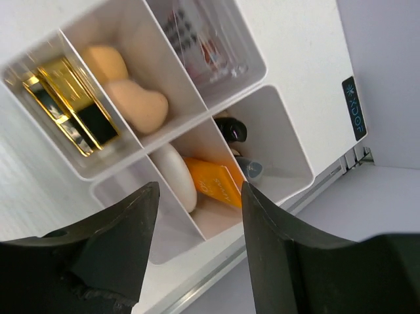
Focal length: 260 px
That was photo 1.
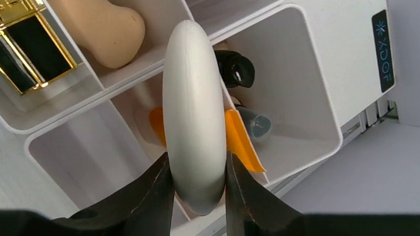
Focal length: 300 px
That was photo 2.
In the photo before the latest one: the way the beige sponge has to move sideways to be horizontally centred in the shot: right.
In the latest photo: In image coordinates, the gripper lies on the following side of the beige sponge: right.
